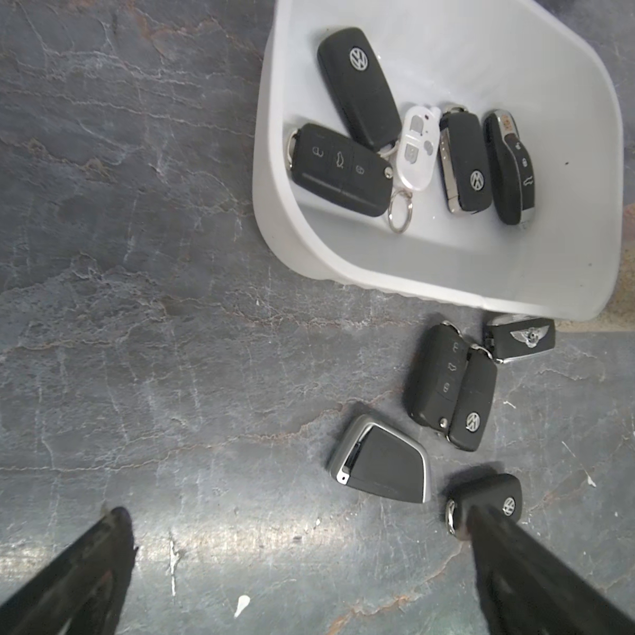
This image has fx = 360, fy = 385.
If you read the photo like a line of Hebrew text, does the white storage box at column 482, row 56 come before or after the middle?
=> Before
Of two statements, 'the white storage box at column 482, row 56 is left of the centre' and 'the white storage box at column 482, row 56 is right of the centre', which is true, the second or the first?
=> The second
